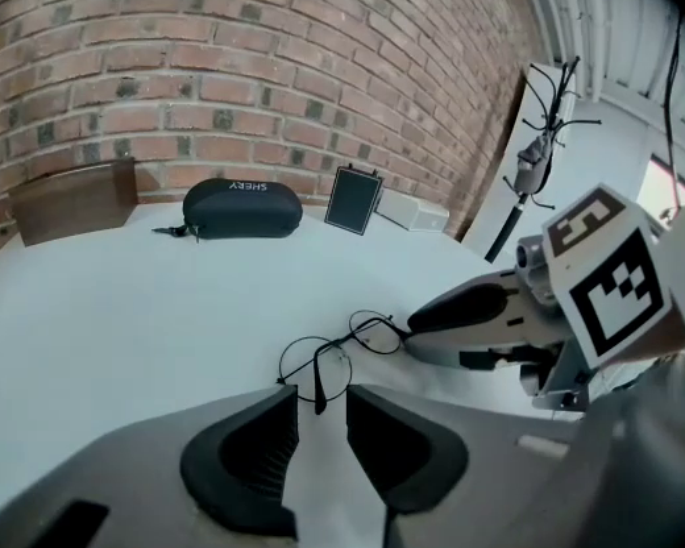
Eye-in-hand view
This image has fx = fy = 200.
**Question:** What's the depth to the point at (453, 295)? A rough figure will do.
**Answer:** about 179 mm

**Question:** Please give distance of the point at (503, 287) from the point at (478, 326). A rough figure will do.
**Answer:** about 45 mm

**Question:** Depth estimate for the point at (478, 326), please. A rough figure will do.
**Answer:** about 130 mm

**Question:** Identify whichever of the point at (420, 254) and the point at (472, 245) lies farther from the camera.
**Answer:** the point at (472, 245)

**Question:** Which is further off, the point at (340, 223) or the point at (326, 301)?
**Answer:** the point at (340, 223)

